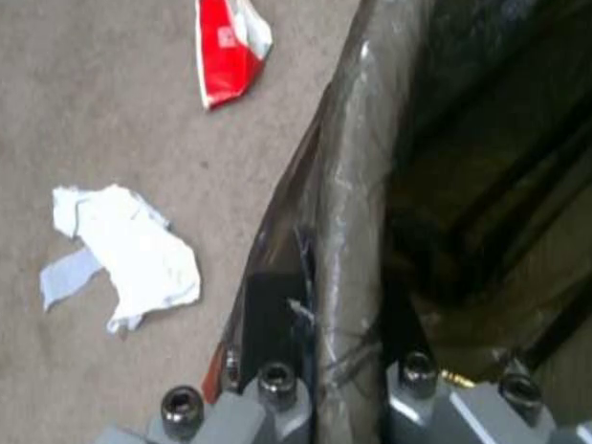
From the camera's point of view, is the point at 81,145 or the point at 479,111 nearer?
the point at 479,111

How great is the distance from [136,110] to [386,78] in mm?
577

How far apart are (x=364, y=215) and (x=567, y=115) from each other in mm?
151

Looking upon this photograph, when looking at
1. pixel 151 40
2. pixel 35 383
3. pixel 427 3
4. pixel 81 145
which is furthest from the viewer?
pixel 151 40

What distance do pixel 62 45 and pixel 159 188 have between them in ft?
0.91

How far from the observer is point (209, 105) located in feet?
2.03

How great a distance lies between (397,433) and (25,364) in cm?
51.8

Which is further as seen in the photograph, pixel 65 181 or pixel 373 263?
pixel 65 181

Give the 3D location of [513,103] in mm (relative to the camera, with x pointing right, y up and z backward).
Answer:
(92, 37, -210)

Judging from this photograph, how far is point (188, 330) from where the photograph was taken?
50.5 centimetres

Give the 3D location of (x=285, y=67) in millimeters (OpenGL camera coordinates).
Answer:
(-15, 156, -651)

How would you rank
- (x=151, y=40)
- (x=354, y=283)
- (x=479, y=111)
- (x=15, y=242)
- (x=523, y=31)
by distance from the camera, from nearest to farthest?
(x=354, y=283), (x=523, y=31), (x=479, y=111), (x=15, y=242), (x=151, y=40)

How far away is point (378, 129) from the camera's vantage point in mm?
118

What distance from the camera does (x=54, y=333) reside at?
51.0cm

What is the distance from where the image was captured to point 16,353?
502mm

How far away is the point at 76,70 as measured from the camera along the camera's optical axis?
676mm

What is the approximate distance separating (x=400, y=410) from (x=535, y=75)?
146 millimetres

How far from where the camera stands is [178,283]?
1.697 ft

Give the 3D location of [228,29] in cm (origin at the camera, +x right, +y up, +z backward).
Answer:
(-9.3, 19.5, -64.6)

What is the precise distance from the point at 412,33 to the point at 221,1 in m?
0.59

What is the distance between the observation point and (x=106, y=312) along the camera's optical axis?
0.52 m

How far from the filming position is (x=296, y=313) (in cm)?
12.2

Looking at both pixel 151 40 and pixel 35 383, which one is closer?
pixel 35 383
